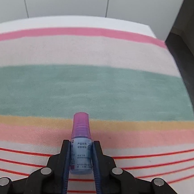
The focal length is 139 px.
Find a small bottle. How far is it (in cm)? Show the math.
Position in the image: (81, 156)
Endpoints: (70, 143), (92, 143)
Span in pixels = 92 - 70 = 22 px
Physical span ≈ 1.8 cm
Distance from the camera = focal length * physical span / span in pixels = 139 * 1.8 / 22 = 11.4 cm
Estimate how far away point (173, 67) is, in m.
0.208
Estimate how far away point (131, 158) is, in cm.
13.8
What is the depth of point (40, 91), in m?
0.174
